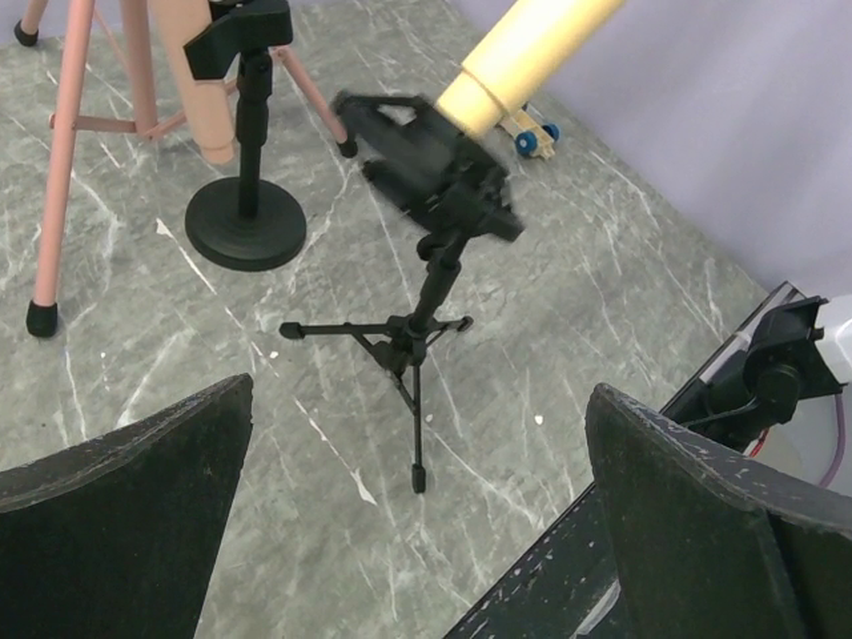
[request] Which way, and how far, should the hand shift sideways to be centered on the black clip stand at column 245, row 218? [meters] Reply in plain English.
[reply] The arm's lateral step to align the jaws with the black clip stand at column 245, row 218 is 0.180 meters left.
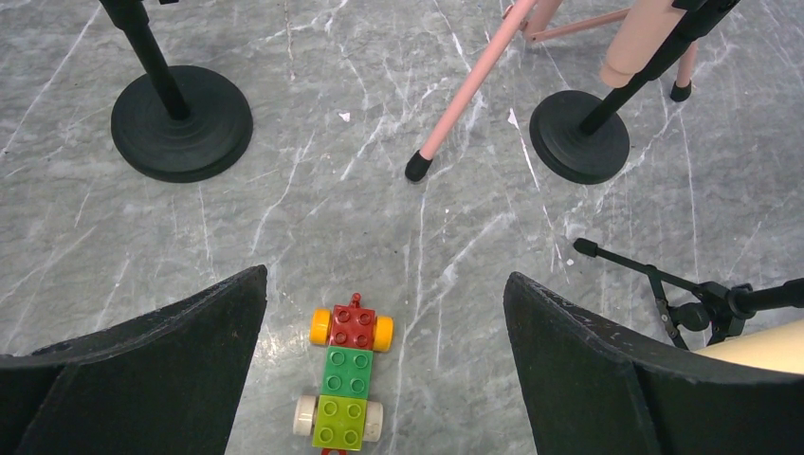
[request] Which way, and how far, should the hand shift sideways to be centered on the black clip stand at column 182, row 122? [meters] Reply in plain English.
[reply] The arm's lateral step to align the jaws with the black clip stand at column 182, row 122 is 0.185 meters left.
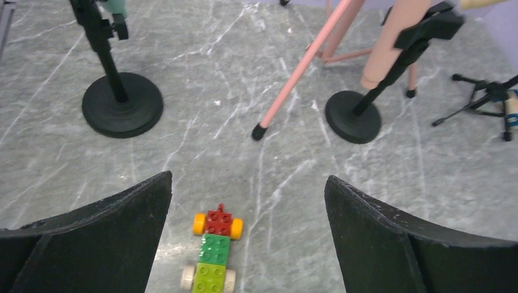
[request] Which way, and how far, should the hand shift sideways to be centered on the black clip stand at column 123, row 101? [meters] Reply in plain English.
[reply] The arm's lateral step to align the jaws with the black clip stand at column 123, row 101 is 0.198 meters left.
